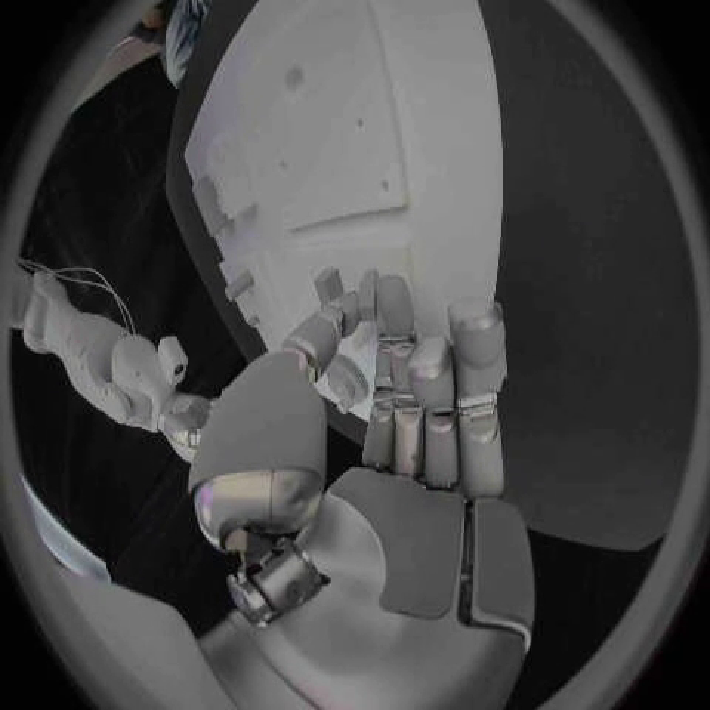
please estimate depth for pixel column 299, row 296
That's 8.0 inches.
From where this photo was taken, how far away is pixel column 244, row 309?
About 12.2 inches from the camera.
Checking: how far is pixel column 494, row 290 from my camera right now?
The camera is 3.9 inches from pixel column 494, row 290.
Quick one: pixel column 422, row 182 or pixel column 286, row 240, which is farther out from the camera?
Pixel column 286, row 240 is the more distant one.
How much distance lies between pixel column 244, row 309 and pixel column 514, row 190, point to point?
About 14.2 inches, straight-line.
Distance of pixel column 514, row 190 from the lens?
Approximately 2.7 inches.
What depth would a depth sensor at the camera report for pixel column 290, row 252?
6.7 inches from the camera.
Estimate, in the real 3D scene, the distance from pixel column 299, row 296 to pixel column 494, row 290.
Straight line: 6.9 inches.
